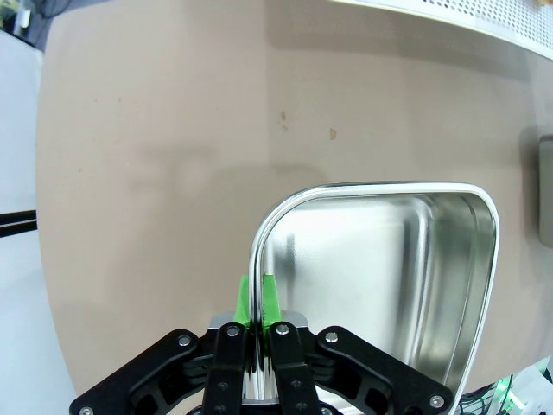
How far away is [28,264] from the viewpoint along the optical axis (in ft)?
2.270

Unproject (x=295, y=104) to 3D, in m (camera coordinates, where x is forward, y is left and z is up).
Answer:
(0.333, -0.022, 0.119)

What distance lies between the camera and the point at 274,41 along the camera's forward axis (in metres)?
0.323

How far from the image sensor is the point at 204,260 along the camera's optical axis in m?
0.345

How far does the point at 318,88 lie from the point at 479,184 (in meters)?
0.249

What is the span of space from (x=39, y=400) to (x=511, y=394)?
1281mm

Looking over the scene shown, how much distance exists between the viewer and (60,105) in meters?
0.309

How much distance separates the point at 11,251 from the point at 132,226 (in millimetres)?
650

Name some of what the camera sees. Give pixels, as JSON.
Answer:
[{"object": "empty container", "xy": [380, 268]}]

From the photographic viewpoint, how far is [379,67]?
0.334 meters

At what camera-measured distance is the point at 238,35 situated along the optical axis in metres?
0.319

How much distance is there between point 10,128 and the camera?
2.526 ft

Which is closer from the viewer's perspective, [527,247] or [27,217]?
[527,247]

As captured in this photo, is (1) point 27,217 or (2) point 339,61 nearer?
(2) point 339,61

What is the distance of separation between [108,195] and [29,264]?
0.660 meters

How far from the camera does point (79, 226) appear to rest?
0.328m

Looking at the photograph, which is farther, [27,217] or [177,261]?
[27,217]

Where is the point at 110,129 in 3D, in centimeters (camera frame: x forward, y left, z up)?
(31.9, 19.2, 9.6)
